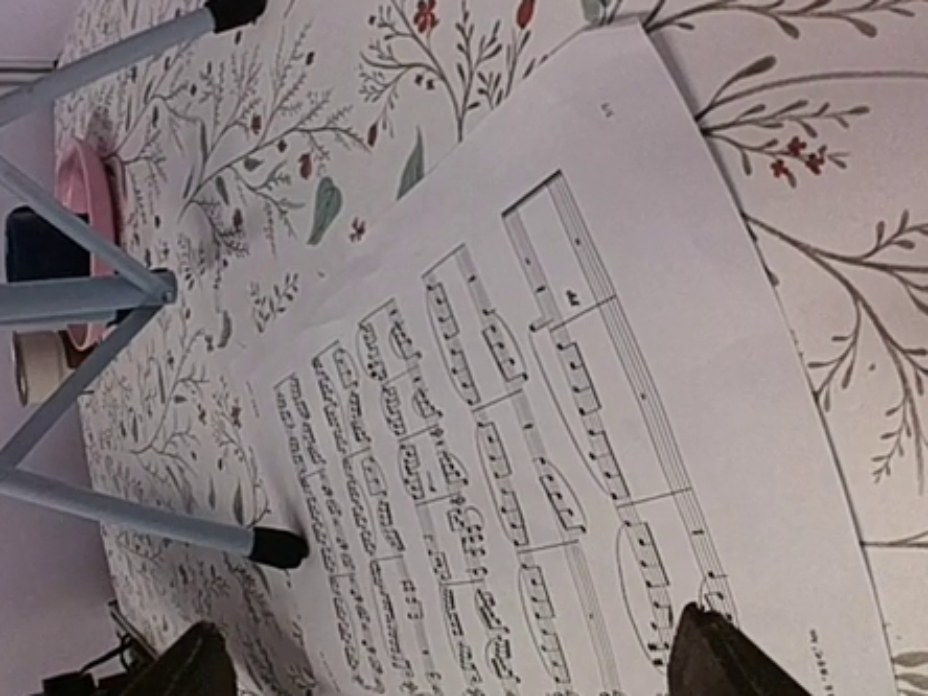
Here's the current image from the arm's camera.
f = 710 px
* **fingertips to the sheet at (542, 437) along approach axis:** 0.106 metres
* **the sheet lateral offset from jaws:** 0.027 metres to the right
